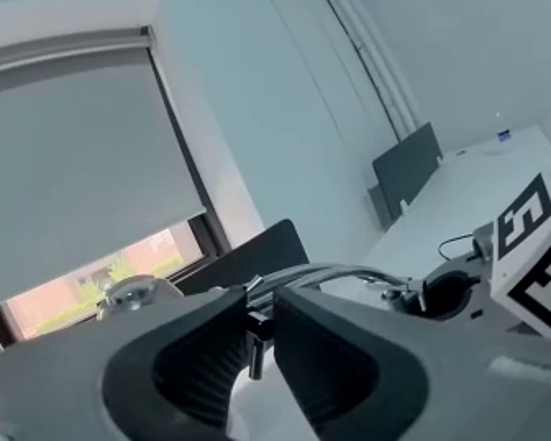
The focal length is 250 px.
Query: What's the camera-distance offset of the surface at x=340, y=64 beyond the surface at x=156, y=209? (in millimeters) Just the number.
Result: 344
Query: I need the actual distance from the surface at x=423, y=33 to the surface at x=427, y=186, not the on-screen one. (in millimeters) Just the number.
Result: 951
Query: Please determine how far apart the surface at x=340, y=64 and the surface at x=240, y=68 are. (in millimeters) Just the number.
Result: 636
